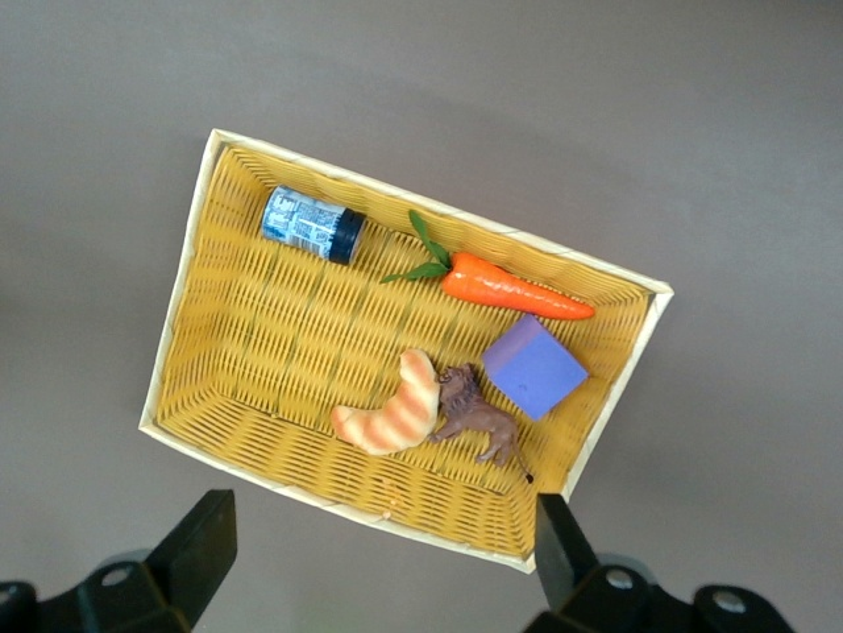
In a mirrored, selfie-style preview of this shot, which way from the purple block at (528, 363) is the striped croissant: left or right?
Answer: Right
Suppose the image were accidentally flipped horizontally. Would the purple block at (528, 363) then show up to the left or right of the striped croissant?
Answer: Left
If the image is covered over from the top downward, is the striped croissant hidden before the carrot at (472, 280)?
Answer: No
